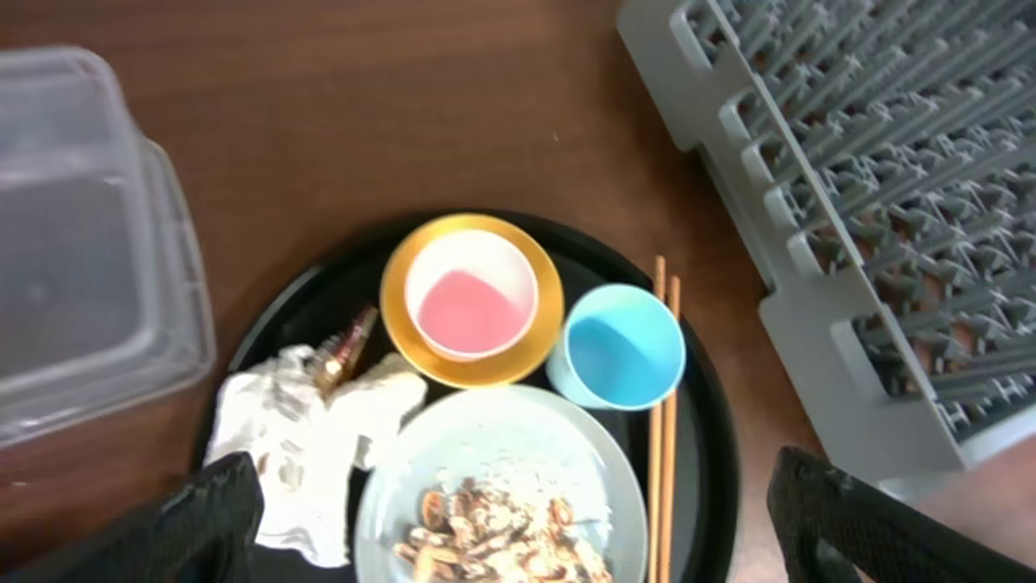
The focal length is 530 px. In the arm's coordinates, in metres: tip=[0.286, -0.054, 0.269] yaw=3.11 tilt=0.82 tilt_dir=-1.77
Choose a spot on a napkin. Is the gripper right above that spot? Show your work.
Napkin: pixel (300, 428)
Where the gripper would land: (444, 482)
Error right in the image ≈ -0.088 m
Error up in the image ≈ 0.029 m
Image right, in the arm's axes = (cos(yaw), sin(yaw)) = (cos(3.11), sin(3.11)) = (-1.000, 0.032)
Image up, in the arm's axes = (-sin(yaw), cos(yaw)) = (-0.032, -1.000)
Move = error right · image right + error up · image up = -0.088 · (-1.000, 0.032) + 0.029 · (-0.032, -1.000) = (0.087, -0.032) m
Goal = tip + move = (0.286, -0.054) + (0.087, -0.032) = (0.373, -0.086) m
Distance to move = √(0.087² + (-0.032)²) = 0.093 m
Lined up (within 0.02 m)? 0.093 ≥ 0.02, so no
